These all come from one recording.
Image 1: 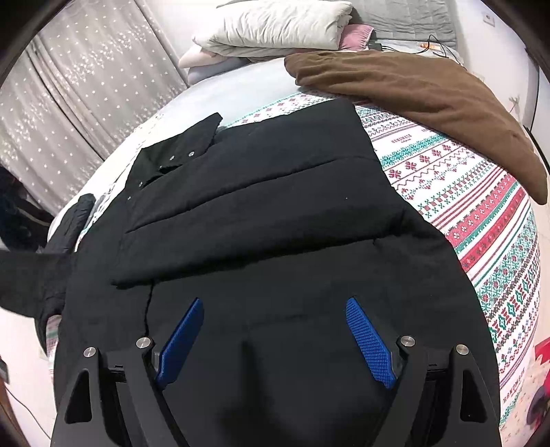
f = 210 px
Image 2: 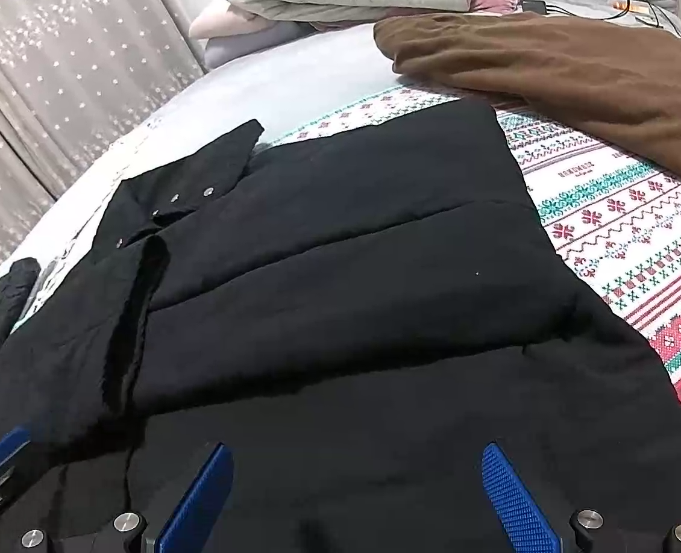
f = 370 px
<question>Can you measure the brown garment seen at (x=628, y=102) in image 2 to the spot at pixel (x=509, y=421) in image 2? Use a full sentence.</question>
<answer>The spot at pixel (x=509, y=421) in image 2 lies at a distance from the brown garment seen at (x=628, y=102) in image 2 of about 29.2 cm.</answer>
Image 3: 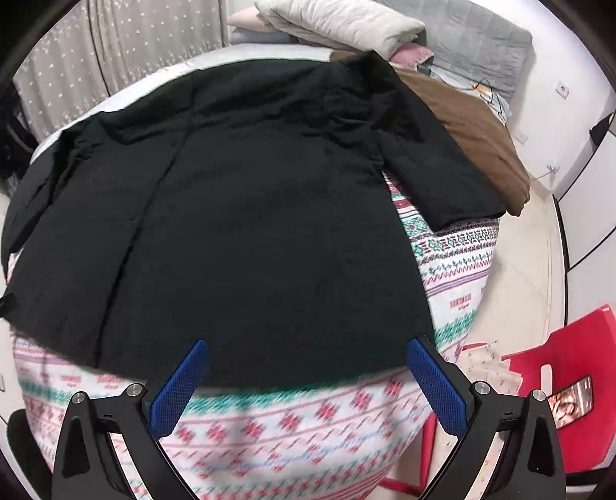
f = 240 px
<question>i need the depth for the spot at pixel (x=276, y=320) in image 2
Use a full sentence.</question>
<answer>Relative to the camera, the spot at pixel (x=276, y=320) in image 2 sits at a depth of 17.2 cm.</answer>
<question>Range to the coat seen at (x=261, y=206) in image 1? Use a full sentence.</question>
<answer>The coat seen at (x=261, y=206) in image 1 sits 16.8 cm from the camera.</answer>
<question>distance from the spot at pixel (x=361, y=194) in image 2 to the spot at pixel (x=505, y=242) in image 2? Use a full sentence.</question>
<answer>The spot at pixel (x=505, y=242) in image 2 lies at a distance from the spot at pixel (x=361, y=194) in image 2 of about 8.5 cm.</answer>
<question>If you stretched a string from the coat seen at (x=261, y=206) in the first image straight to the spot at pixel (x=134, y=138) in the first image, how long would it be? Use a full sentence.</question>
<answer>The coat seen at (x=261, y=206) in the first image and the spot at pixel (x=134, y=138) in the first image are 101.4 cm apart.</answer>
